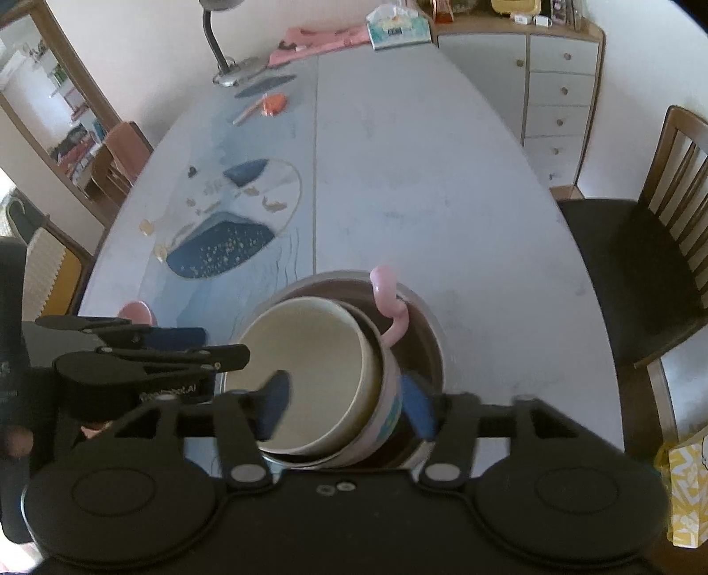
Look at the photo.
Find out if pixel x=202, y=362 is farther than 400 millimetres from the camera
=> No.
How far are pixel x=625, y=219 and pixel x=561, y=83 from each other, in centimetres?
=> They're about 51.0 centimetres apart.
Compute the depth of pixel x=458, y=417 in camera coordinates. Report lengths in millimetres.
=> Somewhere near 79 millimetres.
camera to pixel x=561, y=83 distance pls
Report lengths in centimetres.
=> The depth is 72.3 centimetres.
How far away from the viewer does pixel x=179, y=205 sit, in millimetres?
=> Approximately 520 millimetres.
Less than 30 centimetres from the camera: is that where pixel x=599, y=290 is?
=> No.
